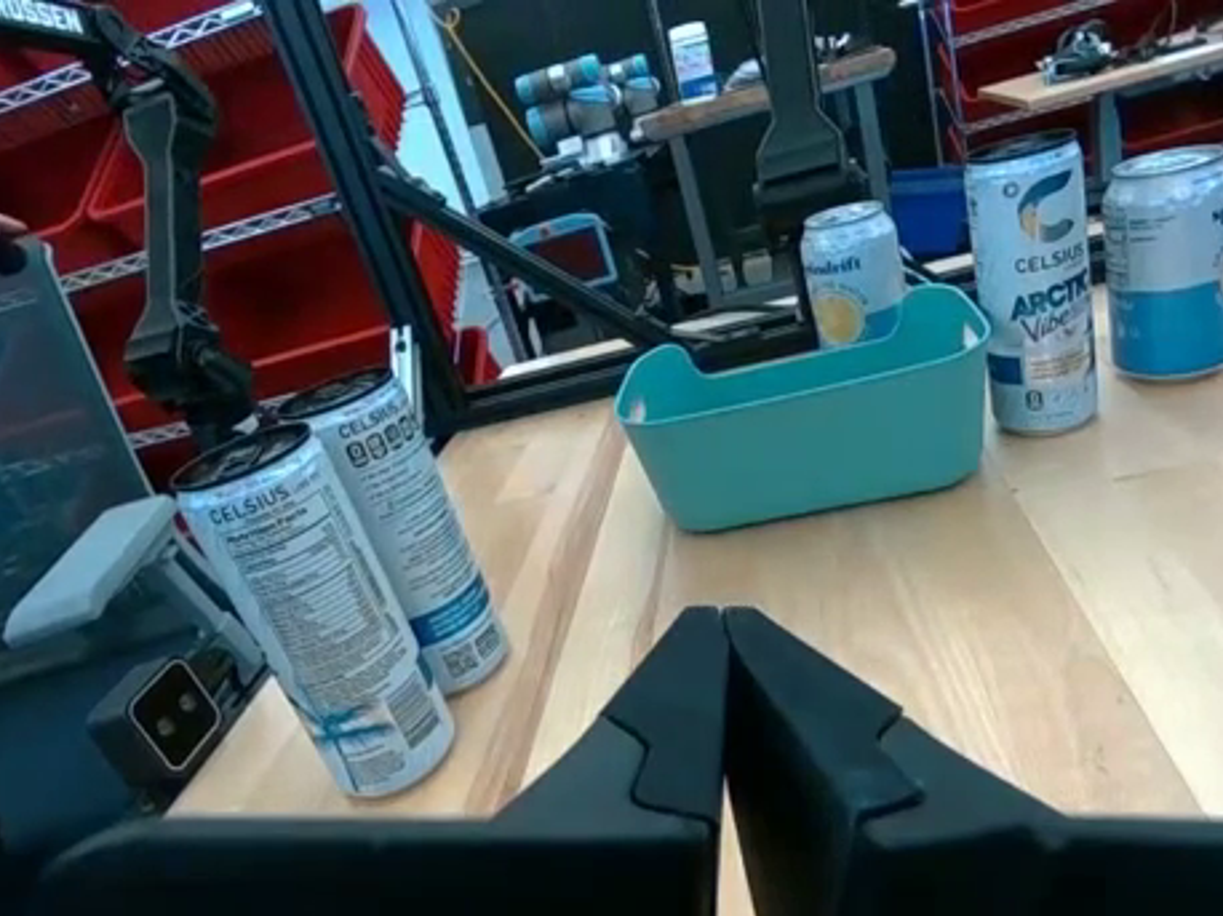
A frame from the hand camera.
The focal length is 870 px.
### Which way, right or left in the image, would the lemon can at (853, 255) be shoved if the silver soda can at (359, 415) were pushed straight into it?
right

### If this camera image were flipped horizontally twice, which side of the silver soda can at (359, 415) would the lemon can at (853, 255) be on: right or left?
right

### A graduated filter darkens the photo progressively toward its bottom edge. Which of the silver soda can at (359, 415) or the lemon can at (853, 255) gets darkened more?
the silver soda can

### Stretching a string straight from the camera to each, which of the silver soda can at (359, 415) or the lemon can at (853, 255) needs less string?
the silver soda can

